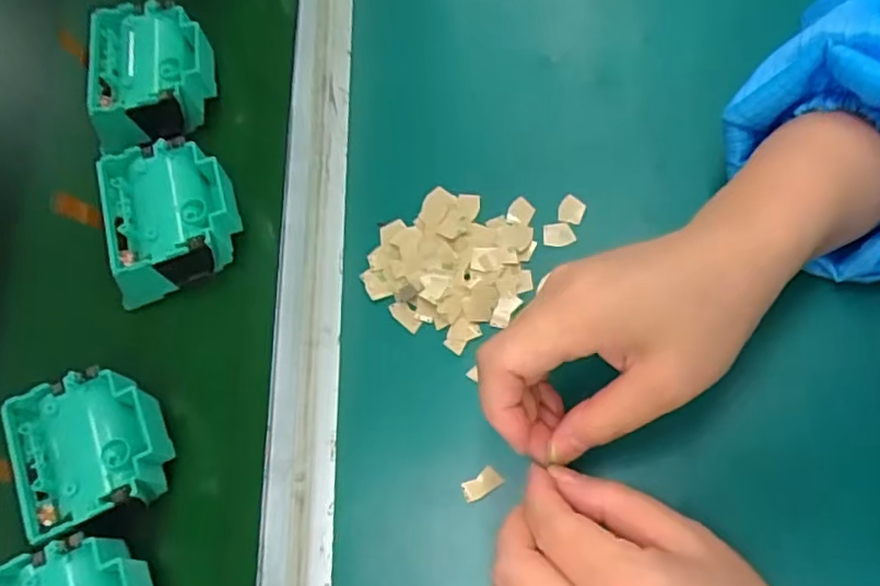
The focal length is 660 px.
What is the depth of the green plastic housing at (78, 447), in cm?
33.4
